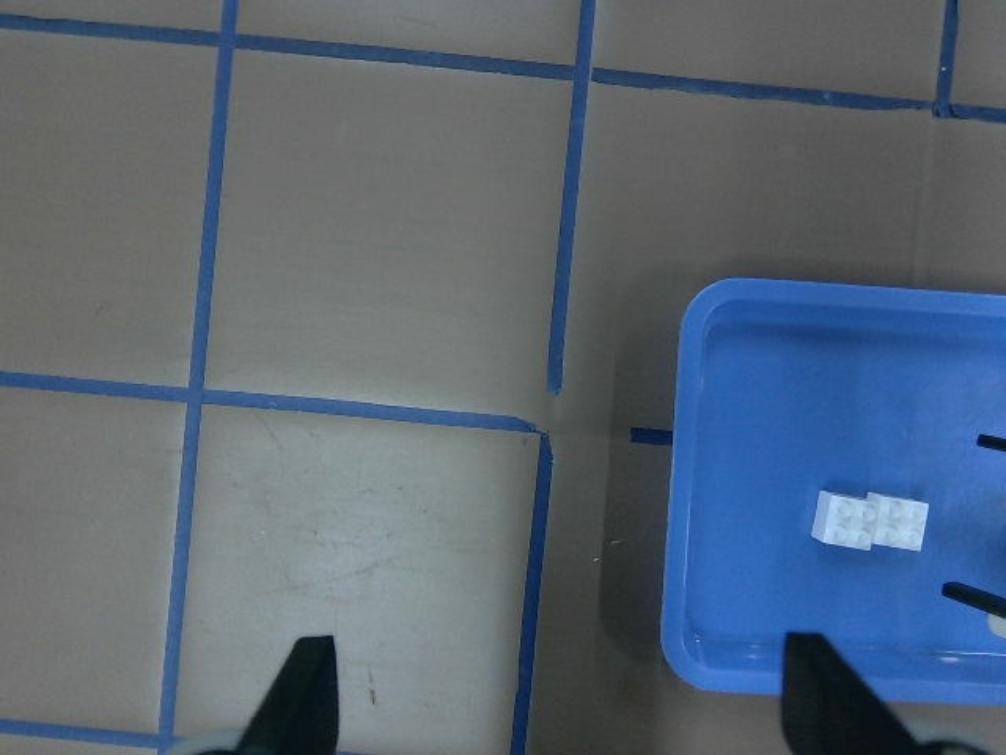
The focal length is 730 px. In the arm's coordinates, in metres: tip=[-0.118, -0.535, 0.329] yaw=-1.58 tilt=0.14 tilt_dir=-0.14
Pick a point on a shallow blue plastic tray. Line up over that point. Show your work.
Shallow blue plastic tray: pixel (819, 386)
Spot straight below the gripper: (521, 478)
Offset right in the image ≈ 0.204 m
Offset up in the image ≈ 0.060 m
Image right, in the arm's axes = (cos(yaw), sin(yaw)) = (cos(-1.58), sin(-1.58)) = (-0.009, -1.000)
Image up, in the arm's axes = (-sin(yaw), cos(yaw)) = (1.000, -0.009)
Move = offset right × image right + offset up × image up = 0.204 × (-0.009, -1.000) + 0.060 × (1.000, -0.009) = (0.058, -0.205) m
Goal = tip + move = (-0.118, -0.535) + (0.058, -0.205) = (-0.060, -0.740) m
Distance to move = √(0.058² + (-0.205)²) = 0.213 m
Lined up before the move (within 0.02 m)? 0.213 ≥ 0.02, so no
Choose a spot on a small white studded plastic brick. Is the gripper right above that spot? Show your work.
Small white studded plastic brick: pixel (843, 518)
Spot straight below the gripper: (521, 478)
Offset right in the image ≈ 0.211 m
Offset up in the image ≈ -0.028 m
Image right, in the arm's axes = (cos(yaw), sin(yaw)) = (cos(-1.58), sin(-1.58)) = (-0.009, -1.000)
Image up, in the arm's axes = (-sin(yaw), cos(yaw)) = (1.000, -0.009)
Move = offset right × image right + offset up × image up = 0.211 × (-0.009, -1.000) + (-0.028) × (1.000, -0.009) = (-0.030, -0.211) m
Goal = tip + move = (-0.118, -0.535) + (-0.030, -0.211) = (-0.148, -0.746) m
Distance to move = √((-0.030)² + (-0.211)²) = 0.213 m
Lined up (within 0.02 m)? 0.213 ≥ 0.02, so no
